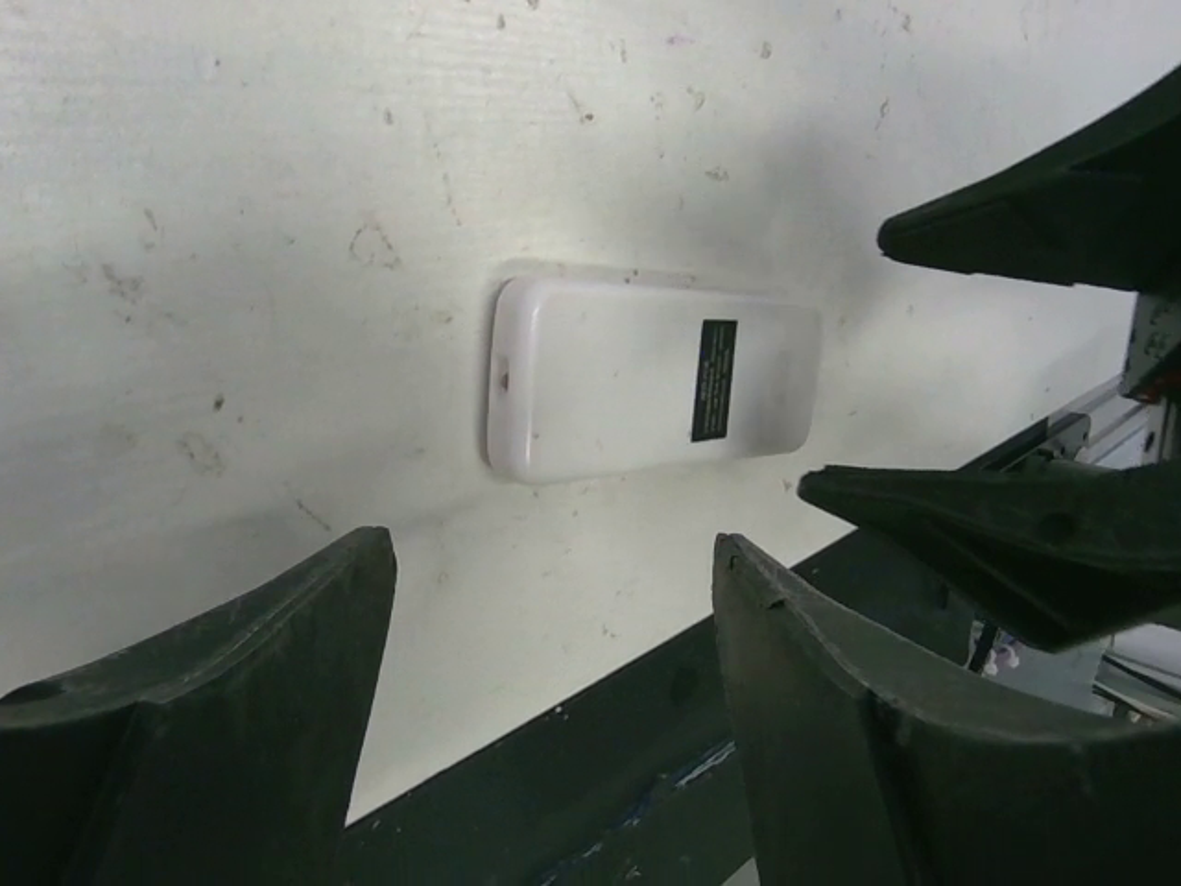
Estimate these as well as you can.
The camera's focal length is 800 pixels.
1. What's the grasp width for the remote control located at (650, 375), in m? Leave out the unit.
0.052
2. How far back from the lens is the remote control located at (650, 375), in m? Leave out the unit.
0.225
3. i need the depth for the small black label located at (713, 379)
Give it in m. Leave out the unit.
0.244
